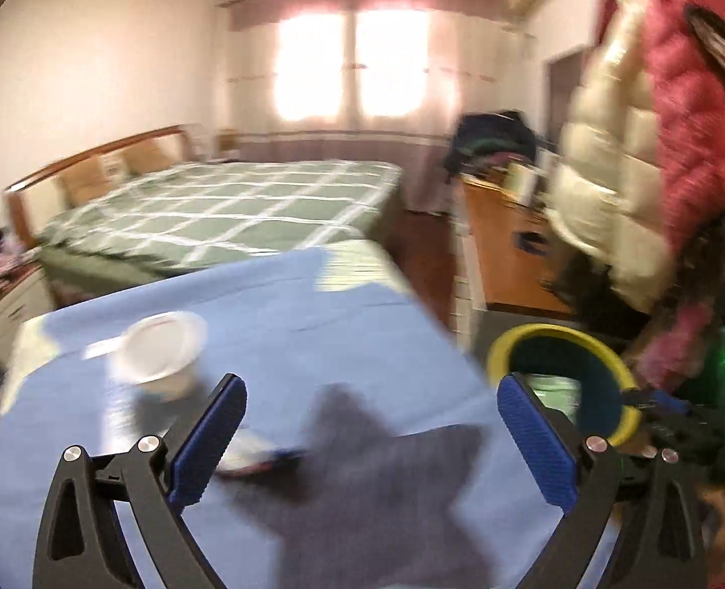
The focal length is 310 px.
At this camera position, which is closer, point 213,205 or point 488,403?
point 488,403

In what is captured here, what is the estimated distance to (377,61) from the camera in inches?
90.41

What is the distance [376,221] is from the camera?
4.420 feet

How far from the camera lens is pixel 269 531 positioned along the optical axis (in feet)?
0.53

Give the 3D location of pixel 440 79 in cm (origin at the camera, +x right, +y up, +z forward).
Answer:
(69.9, 193.6, 225.6)

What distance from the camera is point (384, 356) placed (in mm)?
310

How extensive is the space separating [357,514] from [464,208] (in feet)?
4.80

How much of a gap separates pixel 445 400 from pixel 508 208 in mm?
1373

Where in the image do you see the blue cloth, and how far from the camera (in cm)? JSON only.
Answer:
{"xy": [280, 324], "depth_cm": 34.2}

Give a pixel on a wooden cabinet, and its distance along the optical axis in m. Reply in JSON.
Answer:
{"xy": [503, 243], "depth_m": 1.003}

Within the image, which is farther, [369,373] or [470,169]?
[470,169]

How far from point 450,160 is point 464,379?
228.4 centimetres

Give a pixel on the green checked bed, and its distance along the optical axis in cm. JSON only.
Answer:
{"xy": [219, 208], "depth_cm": 131.6}

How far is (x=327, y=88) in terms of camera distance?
99.52 inches

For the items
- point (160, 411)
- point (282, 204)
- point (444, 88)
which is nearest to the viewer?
point (160, 411)

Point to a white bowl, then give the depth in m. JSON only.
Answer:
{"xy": [161, 354], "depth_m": 0.261}

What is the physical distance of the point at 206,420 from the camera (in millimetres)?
77

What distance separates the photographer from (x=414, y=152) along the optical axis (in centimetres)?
264.9

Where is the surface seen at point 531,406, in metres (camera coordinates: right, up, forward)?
(0.052, -0.034, 0.081)

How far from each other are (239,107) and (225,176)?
1496mm

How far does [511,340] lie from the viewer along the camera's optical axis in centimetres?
39.9

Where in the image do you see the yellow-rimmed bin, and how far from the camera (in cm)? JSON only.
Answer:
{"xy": [563, 365], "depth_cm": 42.6}
